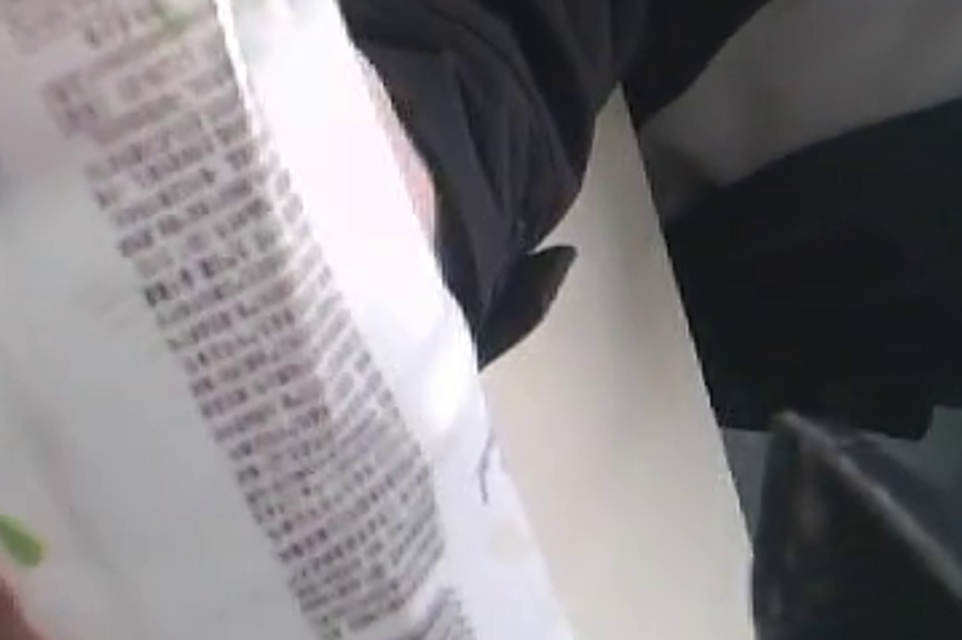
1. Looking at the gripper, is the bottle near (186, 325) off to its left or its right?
left
